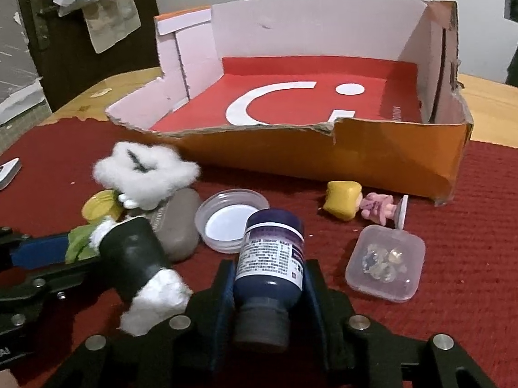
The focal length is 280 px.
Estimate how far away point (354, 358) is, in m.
0.068
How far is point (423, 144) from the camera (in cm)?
12.5
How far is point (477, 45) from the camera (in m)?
0.825
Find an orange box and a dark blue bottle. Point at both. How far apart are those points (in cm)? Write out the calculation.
Orange box: at (360, 151), depth ~ 13.9 cm
Dark blue bottle: at (269, 261), depth ~ 10.5 cm
Offset across the image ~ 6.7 cm
Depth offset = 13.9 - 10.5 = 3.4 cm
Distance = sqrt(offset across the image**2 + depth offset**2) = sqrt(6.7**2 + 3.4**2) = 7.5 cm
